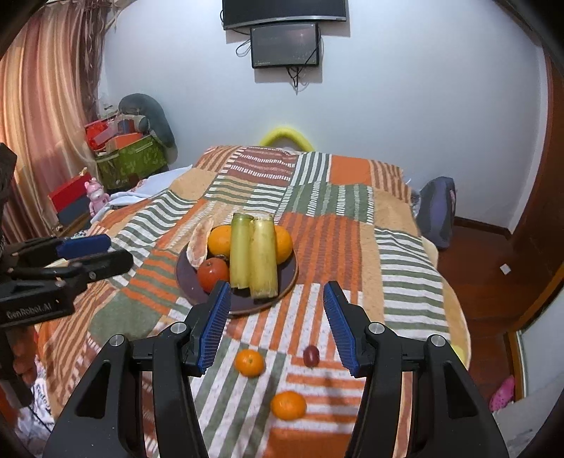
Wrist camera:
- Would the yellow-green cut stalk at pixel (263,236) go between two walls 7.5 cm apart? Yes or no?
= yes
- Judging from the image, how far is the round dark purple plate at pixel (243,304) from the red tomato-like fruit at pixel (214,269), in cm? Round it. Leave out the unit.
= 6
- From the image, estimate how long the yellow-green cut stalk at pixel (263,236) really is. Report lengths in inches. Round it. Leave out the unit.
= 4
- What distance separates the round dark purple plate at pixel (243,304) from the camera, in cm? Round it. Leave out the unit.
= 28
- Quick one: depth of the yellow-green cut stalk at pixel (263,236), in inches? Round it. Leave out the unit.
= 11
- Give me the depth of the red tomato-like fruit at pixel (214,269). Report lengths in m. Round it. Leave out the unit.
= 0.28
